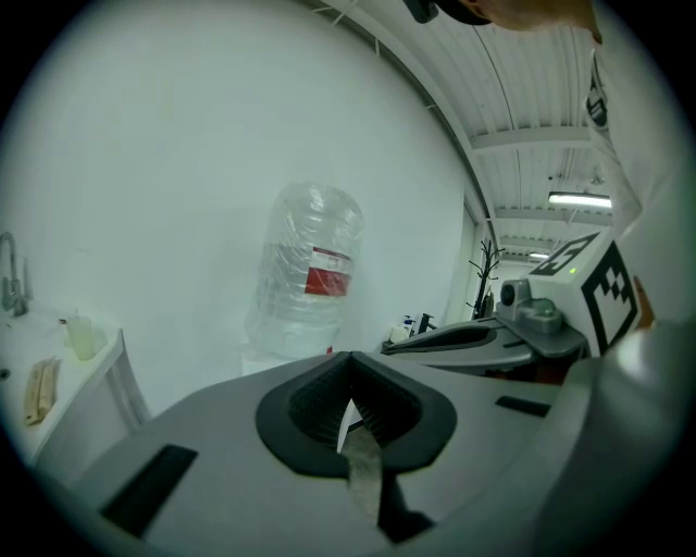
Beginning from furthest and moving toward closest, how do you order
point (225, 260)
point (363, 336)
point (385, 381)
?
point (363, 336) > point (225, 260) > point (385, 381)

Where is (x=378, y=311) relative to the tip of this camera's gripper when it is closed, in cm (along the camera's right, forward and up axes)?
(15.3, 75.6, -13.5)

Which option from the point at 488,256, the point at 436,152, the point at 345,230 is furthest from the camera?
the point at 488,256

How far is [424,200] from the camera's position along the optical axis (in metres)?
1.04

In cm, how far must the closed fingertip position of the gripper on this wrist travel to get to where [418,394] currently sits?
5.6

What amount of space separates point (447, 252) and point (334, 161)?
1282 millimetres

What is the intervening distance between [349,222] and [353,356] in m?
0.33

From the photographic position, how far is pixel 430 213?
1.10m

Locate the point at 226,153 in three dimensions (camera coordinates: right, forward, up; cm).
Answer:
(-37.3, 36.0, 37.5)

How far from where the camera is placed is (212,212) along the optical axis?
1.231 feet

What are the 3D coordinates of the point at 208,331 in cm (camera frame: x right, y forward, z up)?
(-43.9, 40.6, -17.0)

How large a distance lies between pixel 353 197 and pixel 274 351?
2.119 feet

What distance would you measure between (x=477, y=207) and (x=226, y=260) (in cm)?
304.2

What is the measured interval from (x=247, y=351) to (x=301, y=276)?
0.864ft

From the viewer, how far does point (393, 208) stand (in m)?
0.83

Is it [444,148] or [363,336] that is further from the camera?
[444,148]

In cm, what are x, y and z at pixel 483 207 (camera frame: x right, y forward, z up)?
(225.3, 218.4, 117.1)

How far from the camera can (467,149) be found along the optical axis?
48.62 inches

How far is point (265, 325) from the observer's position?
0.34 meters

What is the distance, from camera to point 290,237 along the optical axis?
1.044ft

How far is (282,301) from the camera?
1.066 feet

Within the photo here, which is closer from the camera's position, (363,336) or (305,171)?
(305,171)

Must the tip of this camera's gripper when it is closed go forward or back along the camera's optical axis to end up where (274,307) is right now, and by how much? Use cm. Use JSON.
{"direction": "forward", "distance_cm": 21.7}

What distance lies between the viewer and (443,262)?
52.89 inches

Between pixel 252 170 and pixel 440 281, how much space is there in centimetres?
152.0

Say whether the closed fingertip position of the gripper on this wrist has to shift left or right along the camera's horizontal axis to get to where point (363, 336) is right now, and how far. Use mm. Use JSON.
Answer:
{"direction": "right", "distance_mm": 68}

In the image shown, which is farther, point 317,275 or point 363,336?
point 363,336
